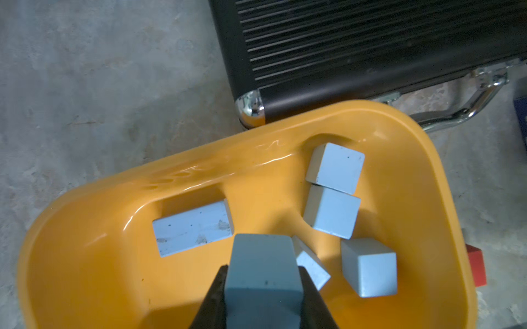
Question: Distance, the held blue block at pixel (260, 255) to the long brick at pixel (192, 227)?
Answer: 0.088 m

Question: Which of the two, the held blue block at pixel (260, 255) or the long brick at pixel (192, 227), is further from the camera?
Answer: The long brick

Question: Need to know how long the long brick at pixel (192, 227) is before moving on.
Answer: 0.060 m

